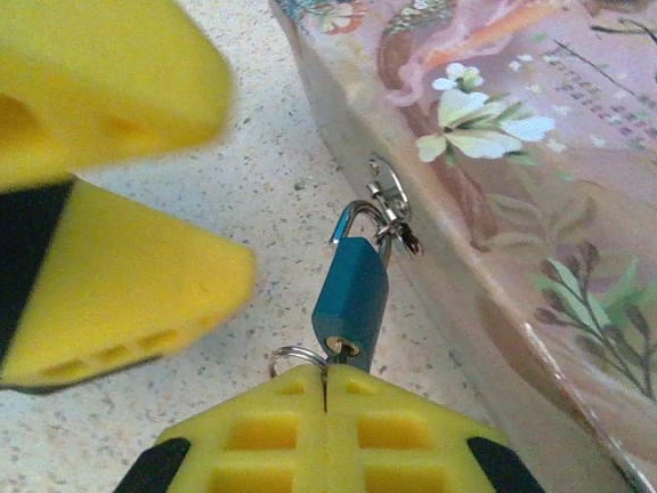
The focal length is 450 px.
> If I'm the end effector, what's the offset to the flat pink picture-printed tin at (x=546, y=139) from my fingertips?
5 centimeters right / 4 centimeters up / 3 centimeters forward.
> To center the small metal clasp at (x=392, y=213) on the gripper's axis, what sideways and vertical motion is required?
2 centimeters right / 2 centimeters up.
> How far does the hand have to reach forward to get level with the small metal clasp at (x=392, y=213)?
Around 4 centimeters.
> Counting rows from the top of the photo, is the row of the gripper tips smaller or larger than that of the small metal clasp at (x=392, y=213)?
Larger.
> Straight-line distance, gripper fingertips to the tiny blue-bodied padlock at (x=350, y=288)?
Around 2 centimeters.
